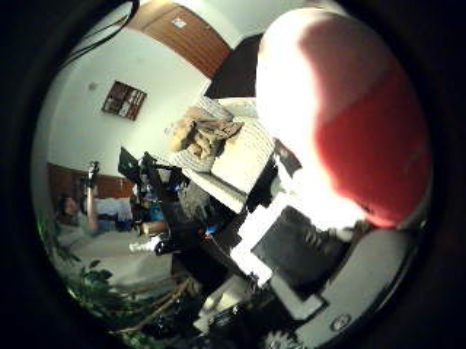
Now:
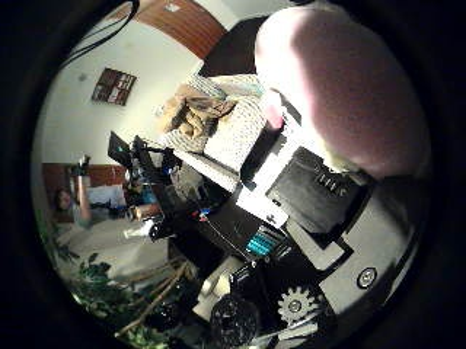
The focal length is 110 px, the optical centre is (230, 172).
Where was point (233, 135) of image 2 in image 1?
[240, 157]
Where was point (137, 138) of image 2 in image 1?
[147, 155]
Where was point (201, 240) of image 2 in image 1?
[205, 258]
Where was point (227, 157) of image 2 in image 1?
[234, 178]
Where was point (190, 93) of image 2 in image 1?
[199, 116]
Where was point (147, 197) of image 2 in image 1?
[155, 213]
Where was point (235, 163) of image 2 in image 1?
[241, 183]
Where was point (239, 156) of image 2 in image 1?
[245, 176]
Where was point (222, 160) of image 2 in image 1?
[228, 181]
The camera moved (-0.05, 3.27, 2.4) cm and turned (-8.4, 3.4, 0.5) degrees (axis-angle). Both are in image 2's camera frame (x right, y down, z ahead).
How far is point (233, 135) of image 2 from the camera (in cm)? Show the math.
In image 1: (240, 157)
Lens distortion: small
Without the rotation = (240, 157) rotated by (8.4, -3.4, -0.5) degrees = (233, 140)
Shift in y = 140 − 135 = 5 px, too small to triangulate
Estimated depth ≈ 83.8 cm
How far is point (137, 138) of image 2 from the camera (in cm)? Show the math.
In image 1: (147, 155)
Lens distortion: too large to triangulate
Estimated depth ≈ 92.4 cm
